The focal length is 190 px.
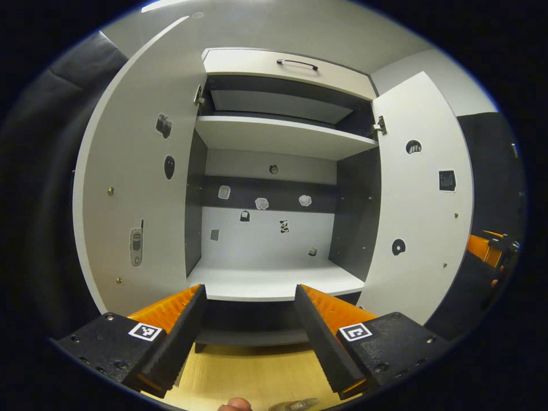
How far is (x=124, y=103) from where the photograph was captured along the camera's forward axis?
0.309 feet

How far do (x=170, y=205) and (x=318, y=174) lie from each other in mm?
518

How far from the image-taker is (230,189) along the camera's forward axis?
597 mm

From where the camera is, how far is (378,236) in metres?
0.403

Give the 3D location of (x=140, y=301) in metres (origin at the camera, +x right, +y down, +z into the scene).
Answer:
(-0.145, 0.125, 0.137)

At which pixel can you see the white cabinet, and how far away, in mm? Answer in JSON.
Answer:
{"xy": [275, 282], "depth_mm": 451}

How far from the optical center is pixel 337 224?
2.074 ft

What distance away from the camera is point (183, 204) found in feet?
1.041

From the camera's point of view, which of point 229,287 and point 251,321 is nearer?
point 229,287

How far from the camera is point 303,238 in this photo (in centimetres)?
64.7

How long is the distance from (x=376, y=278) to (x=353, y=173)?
365 mm

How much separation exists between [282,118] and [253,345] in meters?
0.833

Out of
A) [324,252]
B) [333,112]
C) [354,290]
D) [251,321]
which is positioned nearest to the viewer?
[354,290]

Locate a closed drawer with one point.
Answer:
(287, 65)

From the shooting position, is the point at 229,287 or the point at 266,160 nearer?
the point at 229,287

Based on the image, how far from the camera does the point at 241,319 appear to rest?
46.1cm

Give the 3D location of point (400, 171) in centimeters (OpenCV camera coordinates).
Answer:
(29.4, -8.8, 34.1)

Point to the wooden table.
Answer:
(253, 377)

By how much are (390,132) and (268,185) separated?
0.428 meters

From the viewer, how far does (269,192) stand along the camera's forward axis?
0.617 meters
